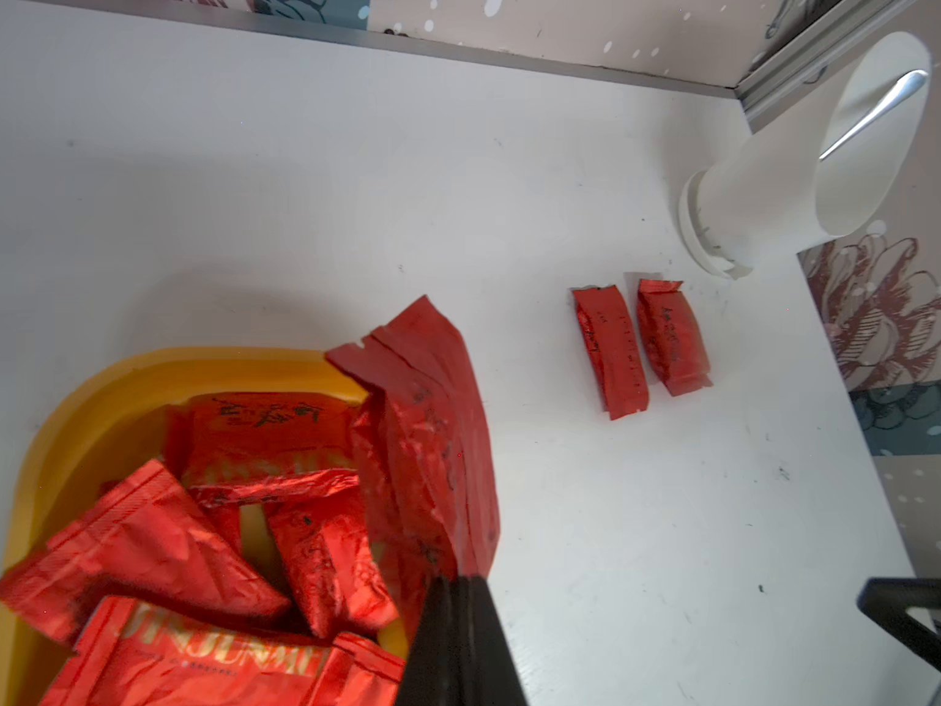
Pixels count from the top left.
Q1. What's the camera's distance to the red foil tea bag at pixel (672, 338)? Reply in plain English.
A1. Around 36.8 cm.

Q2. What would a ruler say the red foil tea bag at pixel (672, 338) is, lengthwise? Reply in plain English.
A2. 10.1 cm or so.

